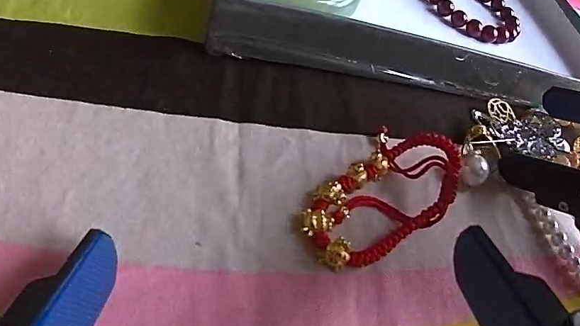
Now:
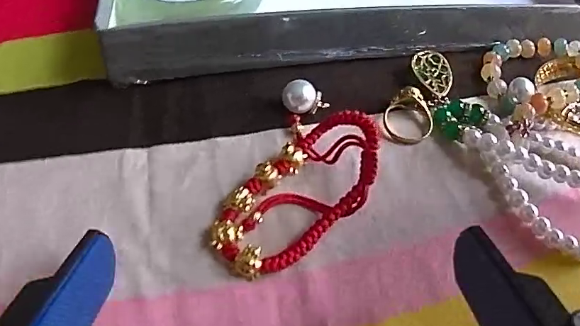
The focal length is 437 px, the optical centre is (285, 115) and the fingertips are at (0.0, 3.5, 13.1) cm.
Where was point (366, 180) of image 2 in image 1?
[446, 199]
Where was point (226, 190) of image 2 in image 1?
[315, 181]
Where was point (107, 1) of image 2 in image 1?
out of view
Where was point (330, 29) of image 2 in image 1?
[414, 55]
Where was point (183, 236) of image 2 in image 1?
[272, 217]
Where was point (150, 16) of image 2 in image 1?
out of view
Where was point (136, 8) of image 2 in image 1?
out of view
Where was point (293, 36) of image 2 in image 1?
[384, 53]
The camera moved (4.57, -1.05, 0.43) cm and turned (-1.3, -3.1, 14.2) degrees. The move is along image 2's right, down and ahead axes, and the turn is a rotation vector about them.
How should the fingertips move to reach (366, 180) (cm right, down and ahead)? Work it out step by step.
Match in image 1: (446, 199)
Lens distortion: too large to triangulate
Depth by eye ≈ 14.3 cm
Right of the camera = (x - centre x) * depth / focal length = (366 - 285) * 14.3 / 437 = 2.7 cm
Down from the camera = (y - centre y) * depth / focal length = (180 - 115) * 14.3 / 437 = 2.1 cm
From the fingertips = (right, down, depth) - fingertips = (2.7, 2.1, 14.3) - (0.0, 3.5, 13.1) = (2.7, -1.4, 1.2) cm
Would closing now pinch that exact spot? no
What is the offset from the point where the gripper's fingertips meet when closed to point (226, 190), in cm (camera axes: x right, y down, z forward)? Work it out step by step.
Match in image 1: (315, 181)
Lens distortion: small
Corrected for the turn = (315, 181) rotated by (1.3, 3.1, -14.2) degrees = (353, 159)
Parallax in x = 353 - 226 = 127 px
Pixels from centre = 353 - 285 = 68 px
Depth = (focal length * move right - pixels from centre * move ahead) / parallax = (437 * 4.57 - 68 * 0.43) / 127 = (1997.09 - 29.24) / 127 = 1967.85 / 127 = 15.5 cm
Right of the camera = (x - centre x) * depth / focal length = (226 - 285) * 15.5 / 437 = -2.1 cm
Down from the camera = (y - centre y) * depth / focal length = (190 - 115) * 15.5 / 437 = 2.7 cm
From the fingertips = (right, down, depth) - fingertips = (-2.1, 2.7, 15.5) - (0.0, 3.5, 13.1) = (-2.1, -0.8, 2.4) cm
Would closing now pinch that exact spot? no
